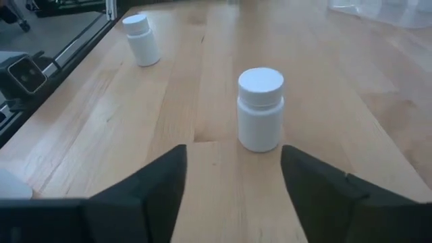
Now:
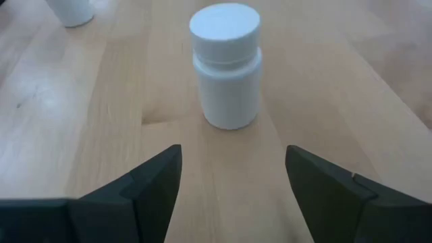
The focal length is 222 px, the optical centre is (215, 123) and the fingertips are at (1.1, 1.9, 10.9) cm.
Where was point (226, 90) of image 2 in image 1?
[257, 123]
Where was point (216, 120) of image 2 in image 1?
[248, 144]
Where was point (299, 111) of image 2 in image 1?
[311, 143]
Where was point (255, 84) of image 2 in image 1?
[278, 121]
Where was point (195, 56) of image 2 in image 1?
[239, 99]
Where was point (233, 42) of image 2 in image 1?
[266, 94]
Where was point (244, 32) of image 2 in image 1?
[273, 88]
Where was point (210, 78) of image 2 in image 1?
[248, 114]
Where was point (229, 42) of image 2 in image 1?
[263, 94]
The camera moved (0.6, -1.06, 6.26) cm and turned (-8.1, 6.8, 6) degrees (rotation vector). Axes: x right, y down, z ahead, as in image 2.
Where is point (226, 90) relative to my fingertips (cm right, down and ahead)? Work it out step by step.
Match in image 1: (257, 123)
Lens distortion: small
Without the rotation = (257, 123) rotated by (8.1, -6.8, -6) degrees = (229, 89)
Parallax in x = 229 - 226 = 3 px, too small to triangulate
Depth by eye ~ 12.6 cm
Right of the camera = (x - centre x) * depth / focal length = (226 - 215) * 12.6 / 222 = 0.6 cm
Down from the camera = (y - centre y) * depth / focal length = (90 - 123) * 12.6 / 222 = -1.9 cm
From the fingertips = (right, down, depth) - fingertips = (0.6, -1.9, 12.6) - (1.1, 1.9, 10.9) = (-0.5, -3.8, 1.7) cm
If I closed now, would that point be between the fingertips? no
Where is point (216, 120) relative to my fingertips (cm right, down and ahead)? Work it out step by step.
Match in image 1: (248, 144)
Lens distortion: small
Without the rotation = (248, 144) rotated by (8.1, -6.8, -6) degrees = (222, 110)
Parallax in y = 110 - 120 = -10 px
Pixels from centre = 110 - 123 = -13 px
Depth = (focal length * move down - pixels from centre * move ahead) / parallax = (222 * (-1.06) - (-13) * 6.26) / (-10) = (-235.32 - (-81.38)) / (-10) = -153.94 / (-10) = 15.4 cm
Right of the camera = (x - centre x) * depth / focal length = (216 - 215) * 15.4 / 222 = 0.1 cm
Down from the camera = (y - centre y) * depth / focal length = (120 - 123) * 15.4 / 222 = -0.2 cm
From the fingertips = (right, down, depth) - fingertips = (0.1, -0.2, 15.4) - (1.1, 1.9, 10.9) = (-1.0, -2.1, 4.5) cm
If I closed now, would that point be between the fingertips? no
